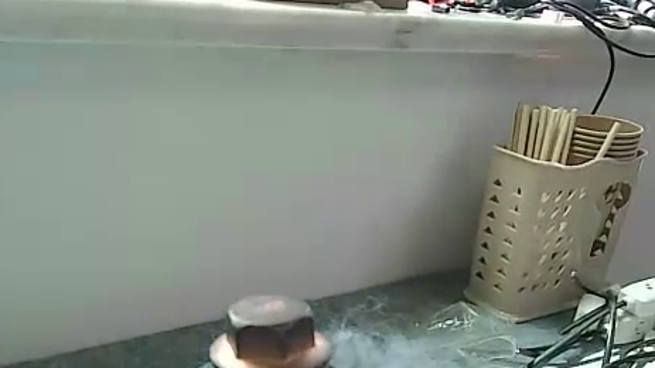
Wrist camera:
The real-world width of the copper threaded bolt is close to 1.5 centimetres.
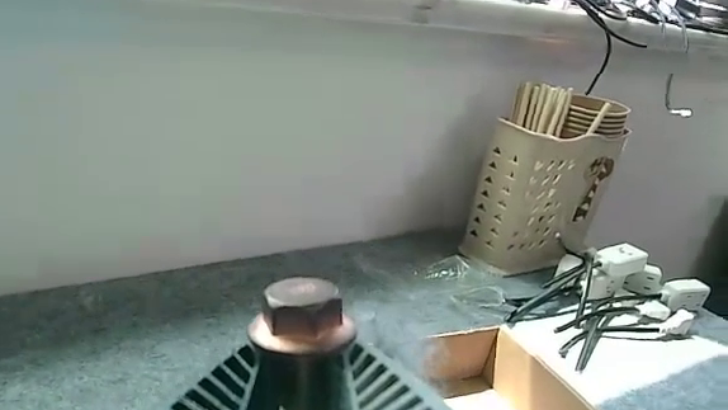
The real-world width of the bolt located at <301, 306> is close to 1.5 centimetres.
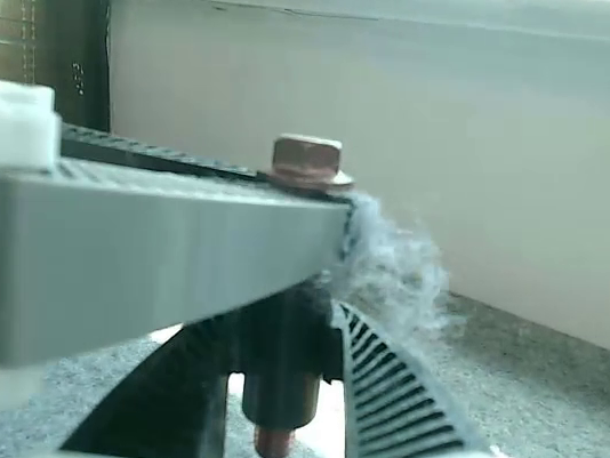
The real-world width of the copper bolt located at <306, 161> is close to 1.5 centimetres.
